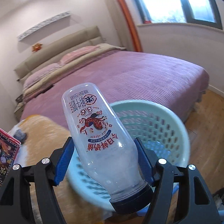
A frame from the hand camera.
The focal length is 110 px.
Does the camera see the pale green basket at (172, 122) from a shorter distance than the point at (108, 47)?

yes

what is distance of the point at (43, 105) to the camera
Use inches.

36.1 in

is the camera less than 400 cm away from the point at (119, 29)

yes

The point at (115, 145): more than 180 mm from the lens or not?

no

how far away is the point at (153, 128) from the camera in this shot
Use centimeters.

30.1 cm

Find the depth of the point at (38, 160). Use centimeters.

19.8 cm

